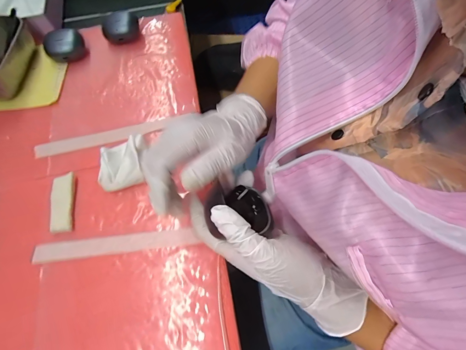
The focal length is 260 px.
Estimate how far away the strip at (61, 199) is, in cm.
30.8
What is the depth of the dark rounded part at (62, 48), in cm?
38.9
